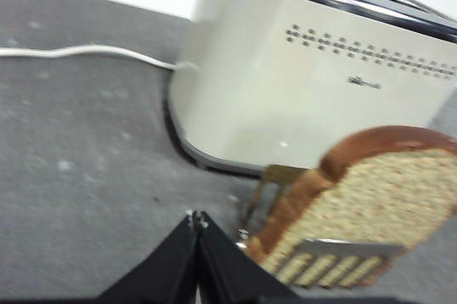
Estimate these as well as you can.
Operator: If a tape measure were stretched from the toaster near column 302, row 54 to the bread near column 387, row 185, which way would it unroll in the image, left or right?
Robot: Right
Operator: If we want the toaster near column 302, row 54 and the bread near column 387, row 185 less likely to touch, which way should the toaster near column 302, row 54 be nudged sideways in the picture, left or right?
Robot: Left
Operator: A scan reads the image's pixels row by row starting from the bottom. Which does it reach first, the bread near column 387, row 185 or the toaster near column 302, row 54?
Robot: The bread
